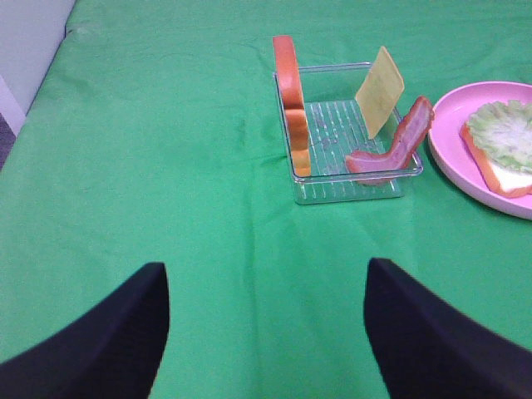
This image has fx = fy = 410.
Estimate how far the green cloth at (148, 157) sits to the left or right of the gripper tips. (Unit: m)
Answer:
Left: 0.134 metres.
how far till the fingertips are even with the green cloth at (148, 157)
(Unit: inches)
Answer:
14.7 inches.
